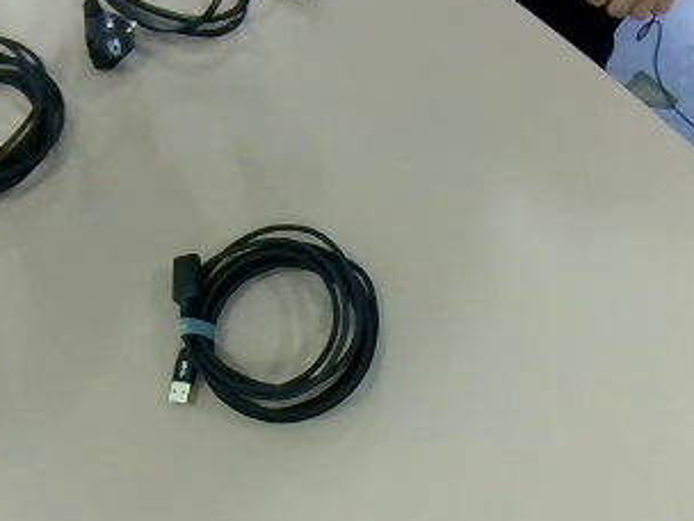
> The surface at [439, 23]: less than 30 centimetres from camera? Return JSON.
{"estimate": false}
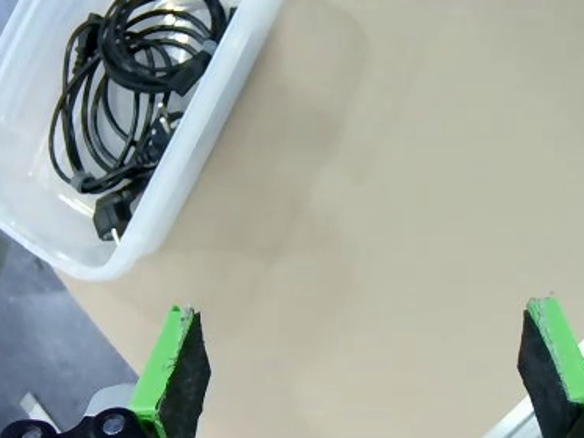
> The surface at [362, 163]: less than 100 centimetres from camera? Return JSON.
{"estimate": true}
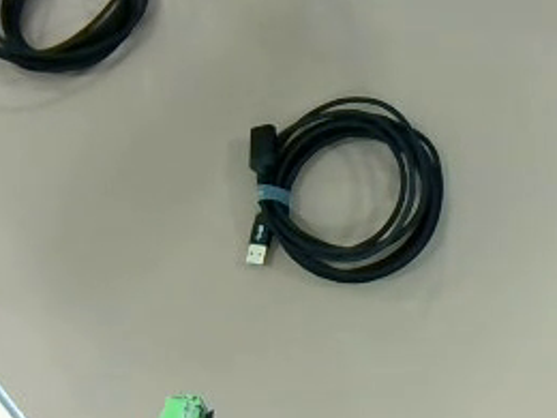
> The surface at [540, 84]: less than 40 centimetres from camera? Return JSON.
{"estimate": false}
